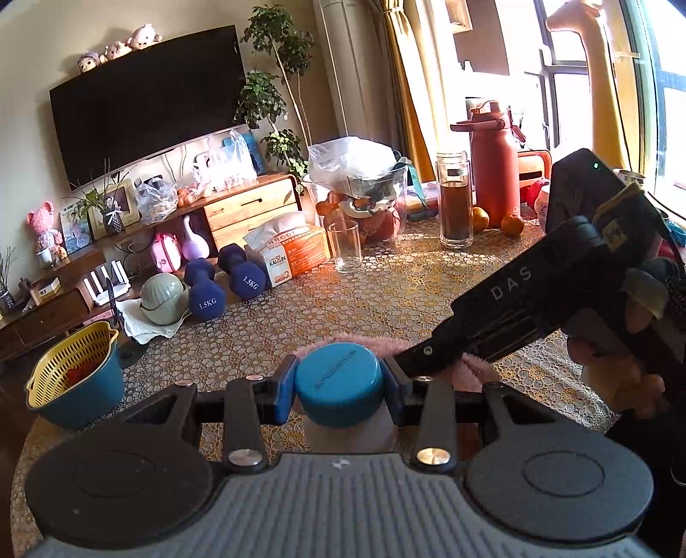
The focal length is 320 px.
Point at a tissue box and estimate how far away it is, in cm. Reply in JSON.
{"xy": [292, 253], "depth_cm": 54.1}
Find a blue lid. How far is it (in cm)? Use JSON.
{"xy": [338, 383], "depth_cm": 11.0}
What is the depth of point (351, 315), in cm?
43.6
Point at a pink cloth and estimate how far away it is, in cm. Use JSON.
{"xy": [476, 369], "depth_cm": 15.7}
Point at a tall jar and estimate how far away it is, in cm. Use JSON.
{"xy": [455, 198], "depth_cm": 50.8}
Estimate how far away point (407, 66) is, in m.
1.350
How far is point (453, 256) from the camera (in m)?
0.527
